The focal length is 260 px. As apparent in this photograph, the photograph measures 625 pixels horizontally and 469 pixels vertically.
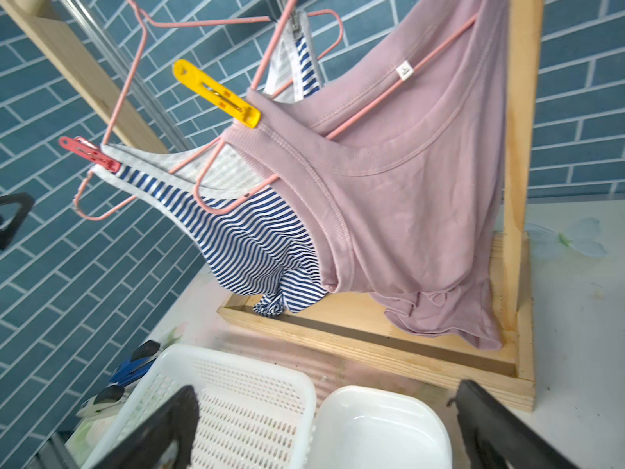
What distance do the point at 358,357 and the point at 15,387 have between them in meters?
0.762

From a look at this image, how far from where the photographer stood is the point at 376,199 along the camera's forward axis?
0.271 m

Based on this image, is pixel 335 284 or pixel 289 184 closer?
pixel 289 184

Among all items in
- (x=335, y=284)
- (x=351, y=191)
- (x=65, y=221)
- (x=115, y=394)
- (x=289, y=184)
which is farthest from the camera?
(x=65, y=221)

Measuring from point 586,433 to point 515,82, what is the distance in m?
0.352

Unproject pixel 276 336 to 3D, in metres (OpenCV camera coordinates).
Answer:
(-0.069, 0.189, 0.518)

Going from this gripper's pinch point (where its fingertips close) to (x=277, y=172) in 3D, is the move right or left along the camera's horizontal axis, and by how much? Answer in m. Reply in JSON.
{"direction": "left", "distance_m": 0.032}

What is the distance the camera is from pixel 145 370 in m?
0.637

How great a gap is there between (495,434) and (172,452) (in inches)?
3.71

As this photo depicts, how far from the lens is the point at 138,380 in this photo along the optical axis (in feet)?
2.105

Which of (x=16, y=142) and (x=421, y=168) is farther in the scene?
(x=16, y=142)

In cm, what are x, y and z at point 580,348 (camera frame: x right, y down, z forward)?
(34.3, 13.6, 32.0)

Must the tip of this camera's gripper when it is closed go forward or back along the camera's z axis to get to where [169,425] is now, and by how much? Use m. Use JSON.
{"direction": "back", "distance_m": 0.017}

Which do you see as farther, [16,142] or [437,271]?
[16,142]

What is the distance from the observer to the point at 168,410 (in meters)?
0.079

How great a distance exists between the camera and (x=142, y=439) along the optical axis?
69 mm

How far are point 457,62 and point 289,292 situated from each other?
1.438 ft

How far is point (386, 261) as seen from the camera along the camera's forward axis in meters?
0.318

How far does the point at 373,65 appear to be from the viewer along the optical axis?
0.225 meters

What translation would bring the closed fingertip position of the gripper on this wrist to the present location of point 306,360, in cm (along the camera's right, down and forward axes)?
(-1.3, 16.0, 38.0)

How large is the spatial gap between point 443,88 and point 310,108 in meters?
0.136

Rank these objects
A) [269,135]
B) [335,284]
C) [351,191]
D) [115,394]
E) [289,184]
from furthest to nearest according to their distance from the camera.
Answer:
[115,394]
[335,284]
[351,191]
[289,184]
[269,135]

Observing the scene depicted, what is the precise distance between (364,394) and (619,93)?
526 mm

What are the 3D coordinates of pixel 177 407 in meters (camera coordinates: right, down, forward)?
(-0.042, 0.050, 0.082)

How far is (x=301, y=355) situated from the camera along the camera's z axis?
486mm

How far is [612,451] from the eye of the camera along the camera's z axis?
255 millimetres

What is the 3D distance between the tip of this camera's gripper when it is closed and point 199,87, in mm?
184
